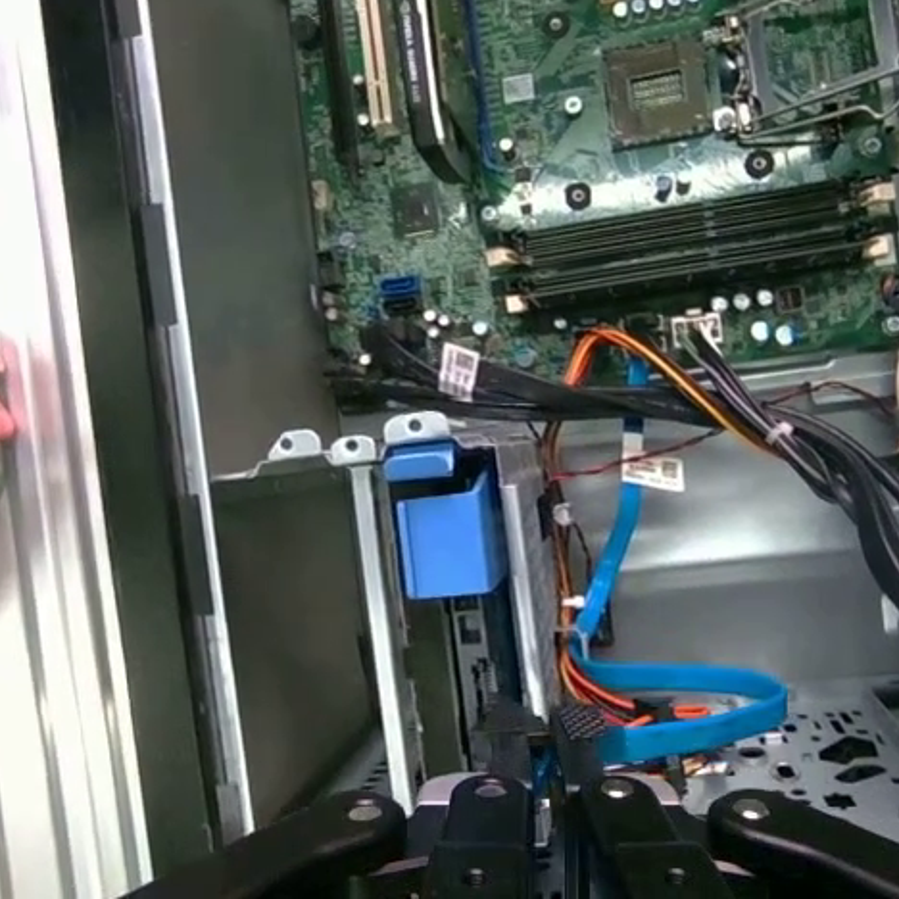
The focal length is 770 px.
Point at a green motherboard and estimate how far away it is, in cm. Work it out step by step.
Pixel: (604, 179)
Edges: (312, 176), (890, 176)
Span in the image = 890 − 312 = 578 px
Physical span ≈ 24.5 cm
Distance from the camera = focal length × physical span / span in the image = 770 × 24.5 / 578 = 32.6 cm
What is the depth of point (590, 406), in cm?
27.0
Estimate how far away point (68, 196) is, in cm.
19.5
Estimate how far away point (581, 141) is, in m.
0.33
